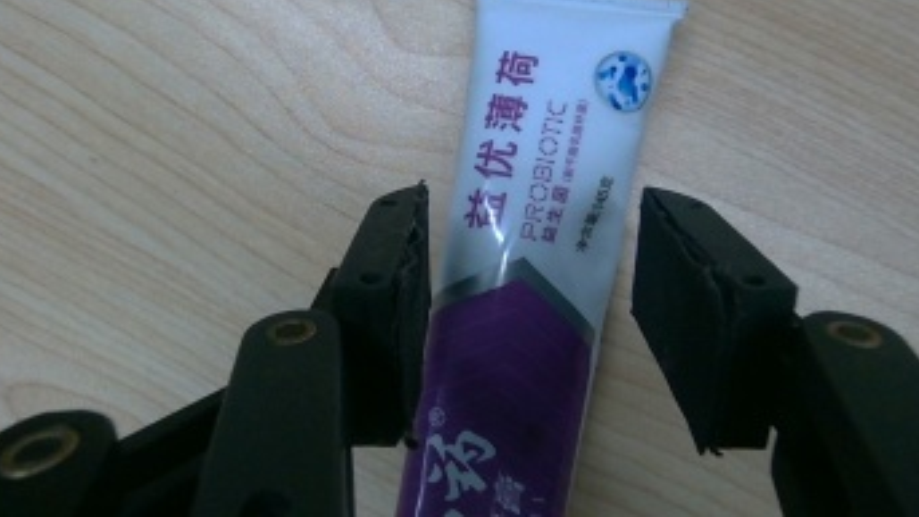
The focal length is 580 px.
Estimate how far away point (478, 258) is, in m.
0.114
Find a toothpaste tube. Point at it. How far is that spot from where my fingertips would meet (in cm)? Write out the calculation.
Where the fingertips would meet: at (529, 229), depth ~ 11.2 cm
Toothpaste tube: at (569, 54), depth ~ 12.1 cm
Forward = object depth - fingertip depth = 12.1 - 11.2 = 0.9 cm
Right of the fingertips ~ 0.9 cm
Down from the fingertips ~ -3.6 cm
Total distance = sqrt(forward**2 + right**2 + down**2) = sqrt(0.9**2 + 0.9**2 + (-3.6)**2) = 3.8 cm
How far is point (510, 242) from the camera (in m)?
0.114
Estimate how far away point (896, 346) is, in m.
0.063
